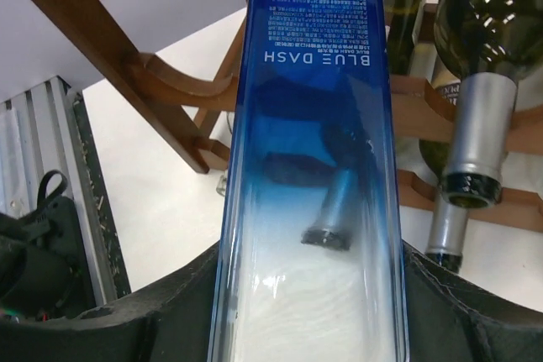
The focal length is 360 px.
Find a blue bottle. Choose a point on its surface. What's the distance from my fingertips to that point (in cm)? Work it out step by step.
Where the fingertips would meet: at (311, 243), depth ~ 15.0 cm
Blue bottle: at (308, 327), depth ~ 10.8 cm
Forward = object depth - fingertip depth = 10.8 - 15.0 = -4.2 cm
Right of the fingertips ~ 0.0 cm
Down from the fingertips ~ 2.0 cm
Straight-line distance = sqrt(forward**2 + right**2 + down**2) = sqrt((-4.2)**2 + 0.0**2 + 2.0**2) = 4.7 cm
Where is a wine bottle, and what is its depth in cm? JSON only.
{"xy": [499, 37], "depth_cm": 19.2}
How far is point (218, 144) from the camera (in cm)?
35.8
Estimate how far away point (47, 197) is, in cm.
40.8
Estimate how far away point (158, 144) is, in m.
0.42
